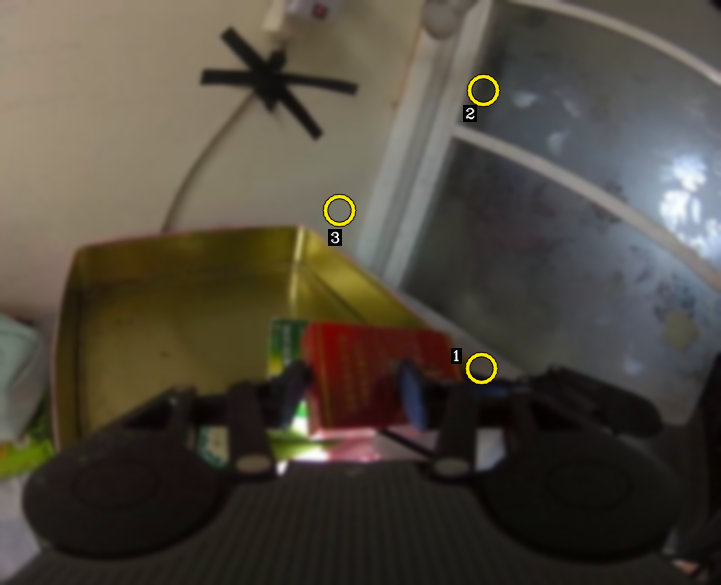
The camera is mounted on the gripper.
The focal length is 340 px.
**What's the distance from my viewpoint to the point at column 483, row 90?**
Around 44.3 cm.

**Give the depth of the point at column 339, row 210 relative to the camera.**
Around 54.9 cm.

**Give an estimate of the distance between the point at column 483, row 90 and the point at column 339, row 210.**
Around 31.9 cm.

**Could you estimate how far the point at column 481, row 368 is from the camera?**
Around 36.8 cm.

